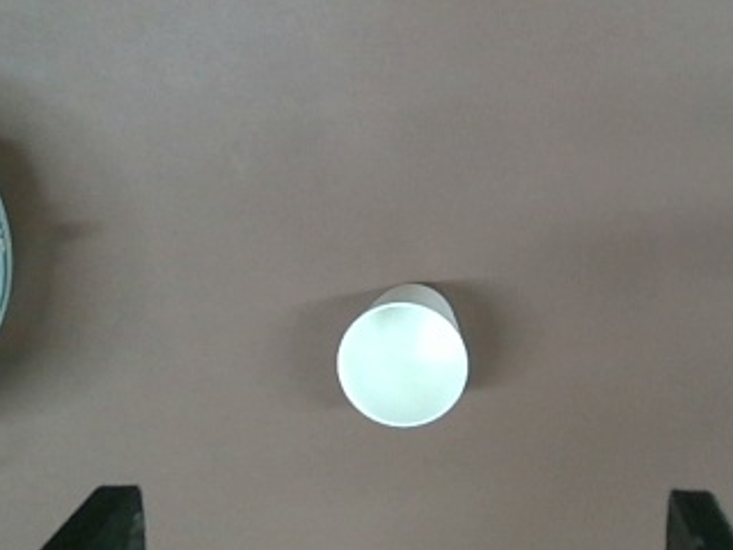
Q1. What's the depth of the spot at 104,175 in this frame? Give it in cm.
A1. 61.0 centimeters

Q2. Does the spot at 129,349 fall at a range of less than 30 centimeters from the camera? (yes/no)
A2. no

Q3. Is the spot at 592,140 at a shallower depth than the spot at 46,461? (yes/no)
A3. yes

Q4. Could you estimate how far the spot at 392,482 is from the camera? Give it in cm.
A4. 64.1 centimeters

